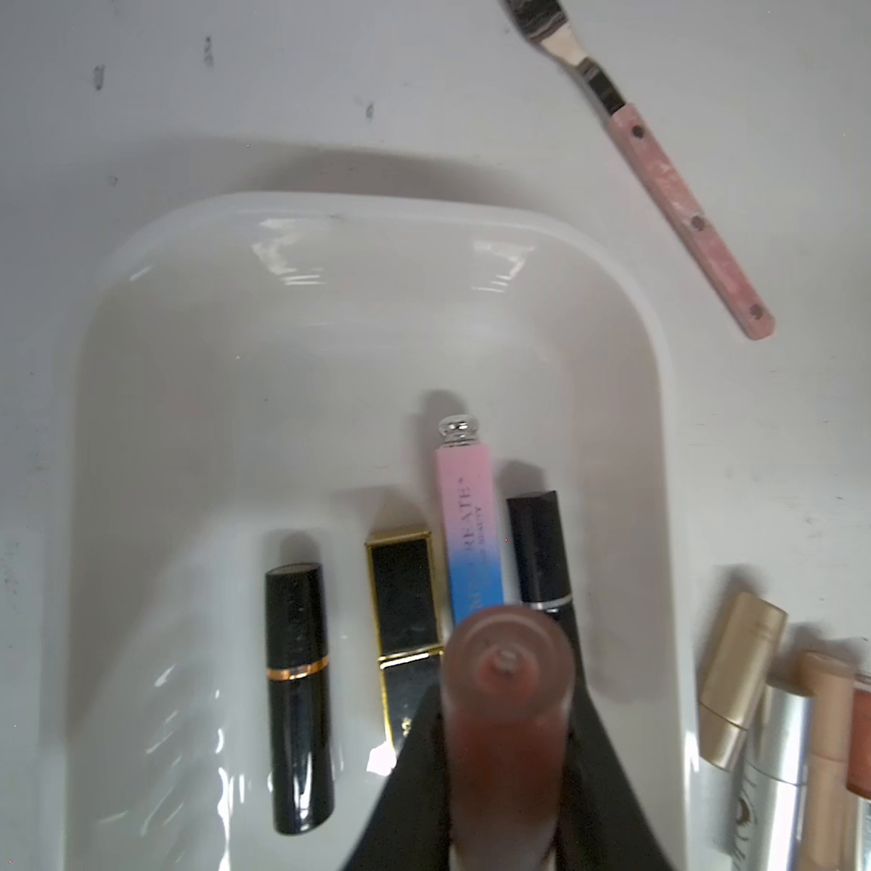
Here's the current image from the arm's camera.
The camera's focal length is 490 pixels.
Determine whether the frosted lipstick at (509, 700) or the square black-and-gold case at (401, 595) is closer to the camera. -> The frosted lipstick is closest.
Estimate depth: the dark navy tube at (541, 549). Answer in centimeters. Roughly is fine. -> Approximately 18cm.
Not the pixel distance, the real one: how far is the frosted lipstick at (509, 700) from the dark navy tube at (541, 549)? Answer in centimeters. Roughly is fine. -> About 12cm.
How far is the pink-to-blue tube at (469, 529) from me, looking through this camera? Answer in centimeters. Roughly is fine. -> 17cm or so.
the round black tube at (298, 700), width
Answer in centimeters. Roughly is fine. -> Maybe 2cm.
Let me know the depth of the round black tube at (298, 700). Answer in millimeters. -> Close to 161mm.
